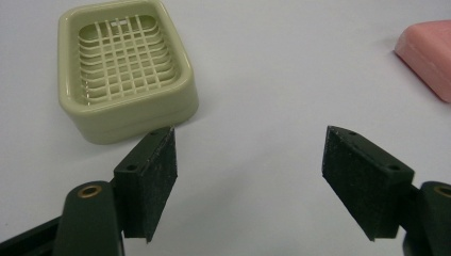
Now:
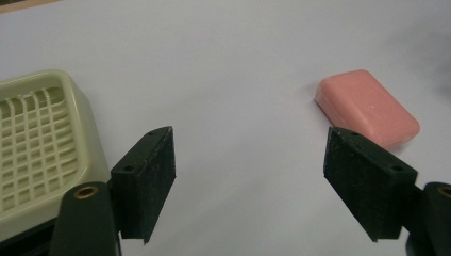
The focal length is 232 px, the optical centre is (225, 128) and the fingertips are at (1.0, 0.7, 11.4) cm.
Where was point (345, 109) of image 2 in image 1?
[435, 53]
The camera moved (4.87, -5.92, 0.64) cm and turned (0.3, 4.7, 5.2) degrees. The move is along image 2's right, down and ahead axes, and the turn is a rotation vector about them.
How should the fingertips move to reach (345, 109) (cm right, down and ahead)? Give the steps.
In image 1: (435, 53)
Lens distortion: small
Without the rotation = (435, 53) rotated by (-0.3, -4.7, -5.2) degrees = (396, 43)
Shift in y = 43 - 109 = -66 px
Pixels from centre = 43 - 128 = -85 px
Depth = (focal length * move down - pixels from centre * move ahead) / shift = (232 * (-5.92) - (-85) * 0.64) / (-66) = (-1373.44 - (-54.4)) / (-66) = -1319.04 / (-66) = 20.0 cm
Right of the camera = (x - centre x) * depth / focal length = (345 - 225) * 20.0 / 232 = 10.3 cm
Down from the camera = (y - centre y) * depth / focal length = (109 - 128) * 20.0 / 232 = -1.6 cm
From the fingertips = (right, down, depth) - fingertips = (10.3, -1.6, 20.0) - (1.0, 0.7, 11.4) = (9.3, -2.3, 8.6) cm
Between the fingers? no
